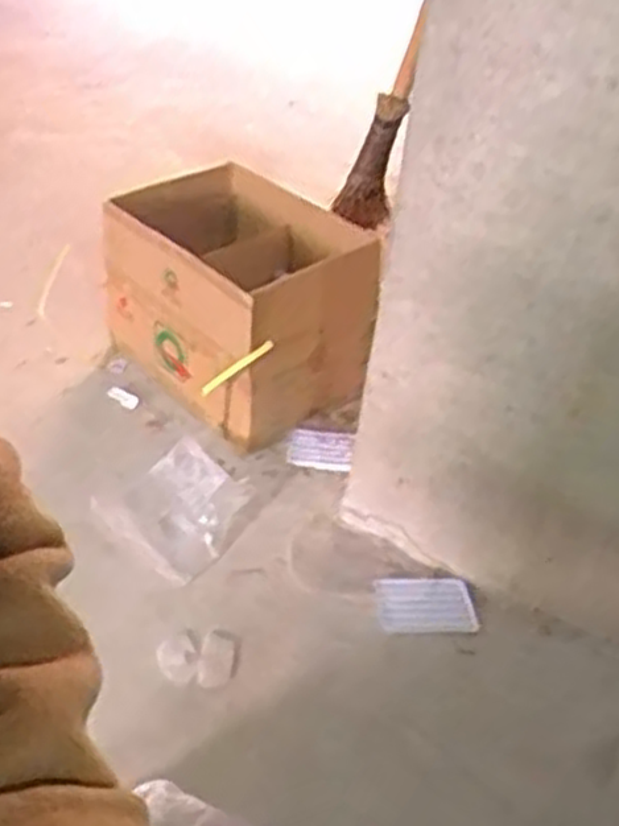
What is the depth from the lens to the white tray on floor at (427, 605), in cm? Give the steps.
Edges: (375, 605), (475, 606)
Actual size across the line of sight ~ 13.5 cm
Size in pixels = sqrt((475 - 375)**2 + (606 - 605)**2) = 100 px
Focal length ~ 970 px
Distance from the camera = focal length * actual size / size in pixels = 970 * 13.5 / 100 = 130.9 cm
